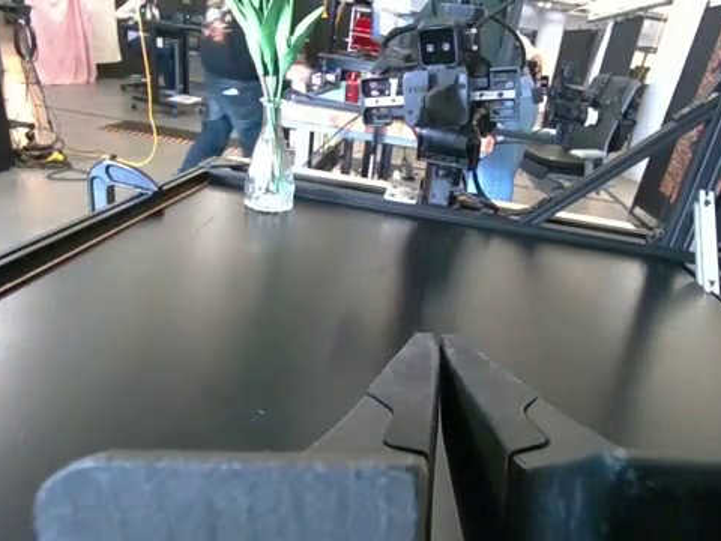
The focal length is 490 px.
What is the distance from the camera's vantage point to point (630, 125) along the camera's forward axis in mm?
3040

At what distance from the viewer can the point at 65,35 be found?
478.6 cm

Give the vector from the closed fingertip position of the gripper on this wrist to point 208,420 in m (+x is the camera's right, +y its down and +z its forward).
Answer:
(-0.115, 0.075, 0.208)

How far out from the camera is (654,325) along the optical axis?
497mm

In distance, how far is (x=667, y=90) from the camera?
12.024ft

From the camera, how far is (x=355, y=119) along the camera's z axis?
1747mm

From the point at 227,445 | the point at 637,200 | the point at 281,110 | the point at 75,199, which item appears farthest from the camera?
the point at 637,200

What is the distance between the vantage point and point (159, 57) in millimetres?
5279

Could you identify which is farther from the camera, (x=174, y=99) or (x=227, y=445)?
(x=174, y=99)

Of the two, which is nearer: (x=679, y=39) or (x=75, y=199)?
(x=75, y=199)

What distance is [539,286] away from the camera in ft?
1.832

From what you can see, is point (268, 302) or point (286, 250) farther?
point (286, 250)

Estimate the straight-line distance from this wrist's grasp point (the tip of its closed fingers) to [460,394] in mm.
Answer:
27

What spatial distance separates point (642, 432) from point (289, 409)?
0.845ft

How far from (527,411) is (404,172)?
2.747ft

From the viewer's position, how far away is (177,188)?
2.335 feet

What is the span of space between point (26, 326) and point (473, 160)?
0.551 m

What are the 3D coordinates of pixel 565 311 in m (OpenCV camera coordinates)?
(0.220, 0.044, 0.505)

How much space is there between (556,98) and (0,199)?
3.110 m

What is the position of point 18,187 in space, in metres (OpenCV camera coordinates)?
(-2.154, -0.527, 3.226)

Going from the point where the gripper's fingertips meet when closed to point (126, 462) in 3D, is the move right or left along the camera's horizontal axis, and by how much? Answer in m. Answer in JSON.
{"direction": "left", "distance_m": 0.035}

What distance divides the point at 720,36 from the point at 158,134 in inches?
180.37

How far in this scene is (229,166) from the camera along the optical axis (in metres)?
0.812

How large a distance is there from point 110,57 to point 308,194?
5665 mm

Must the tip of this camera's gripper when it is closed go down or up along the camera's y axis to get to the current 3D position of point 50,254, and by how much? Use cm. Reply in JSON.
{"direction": "up", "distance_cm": 3.5}

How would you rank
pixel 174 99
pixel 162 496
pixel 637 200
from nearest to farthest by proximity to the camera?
pixel 162 496 < pixel 637 200 < pixel 174 99

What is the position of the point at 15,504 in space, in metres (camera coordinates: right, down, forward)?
(-0.171, 0.116, 0.253)
